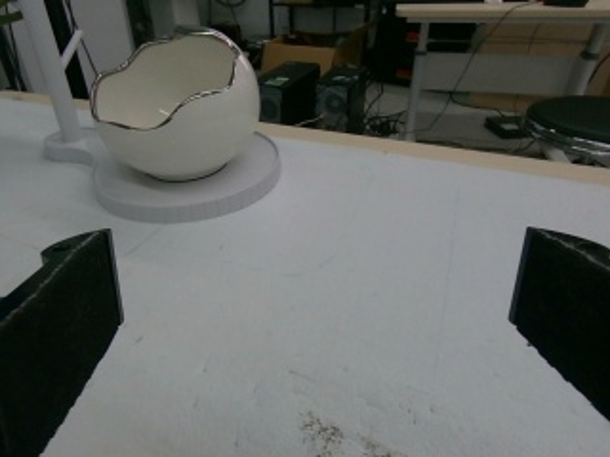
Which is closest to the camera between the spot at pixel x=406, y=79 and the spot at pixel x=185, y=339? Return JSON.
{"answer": "spot at pixel x=185, y=339"}
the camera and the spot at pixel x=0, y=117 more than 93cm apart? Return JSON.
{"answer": false}
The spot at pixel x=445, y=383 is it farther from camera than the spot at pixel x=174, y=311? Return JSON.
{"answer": false}
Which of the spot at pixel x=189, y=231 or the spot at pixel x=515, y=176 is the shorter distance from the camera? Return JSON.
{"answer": "spot at pixel x=189, y=231"}
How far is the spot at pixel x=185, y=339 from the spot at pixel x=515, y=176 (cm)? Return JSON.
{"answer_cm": 30.3}
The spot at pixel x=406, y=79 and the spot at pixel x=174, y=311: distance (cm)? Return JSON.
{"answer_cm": 279.1}
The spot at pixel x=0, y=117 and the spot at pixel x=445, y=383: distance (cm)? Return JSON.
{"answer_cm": 58.7}
